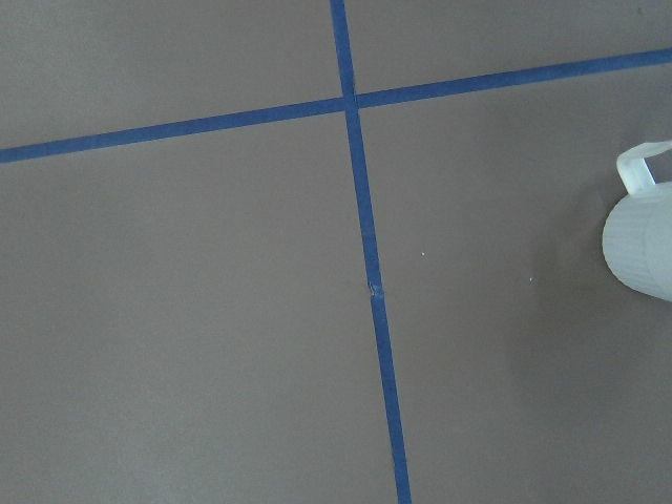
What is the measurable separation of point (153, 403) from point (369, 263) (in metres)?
0.19

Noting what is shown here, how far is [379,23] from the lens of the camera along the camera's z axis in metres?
0.34

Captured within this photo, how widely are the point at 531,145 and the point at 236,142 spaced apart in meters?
0.21

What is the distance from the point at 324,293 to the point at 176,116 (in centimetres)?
16.7

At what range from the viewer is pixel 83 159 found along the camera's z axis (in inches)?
14.04

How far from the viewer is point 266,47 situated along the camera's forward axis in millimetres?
346

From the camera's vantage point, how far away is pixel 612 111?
1.123 feet

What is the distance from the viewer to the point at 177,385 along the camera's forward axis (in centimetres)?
36.7

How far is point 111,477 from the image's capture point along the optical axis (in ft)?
1.23

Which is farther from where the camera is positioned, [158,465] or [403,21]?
[158,465]

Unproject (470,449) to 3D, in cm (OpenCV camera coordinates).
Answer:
(10.0, 14.5, 36.3)

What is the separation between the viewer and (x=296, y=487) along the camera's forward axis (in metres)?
0.37

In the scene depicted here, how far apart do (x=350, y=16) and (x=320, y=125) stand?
0.258 ft

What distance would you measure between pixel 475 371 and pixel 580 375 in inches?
3.00

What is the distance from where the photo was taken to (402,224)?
353 mm

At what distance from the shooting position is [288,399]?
0.36 m

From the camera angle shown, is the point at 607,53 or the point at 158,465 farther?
the point at 158,465

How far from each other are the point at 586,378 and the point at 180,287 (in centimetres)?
30.6

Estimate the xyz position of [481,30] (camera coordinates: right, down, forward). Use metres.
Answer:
(0.101, -0.157, 0.341)

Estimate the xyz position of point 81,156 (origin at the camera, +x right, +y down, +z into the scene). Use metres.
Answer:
(-0.186, -0.072, 0.357)
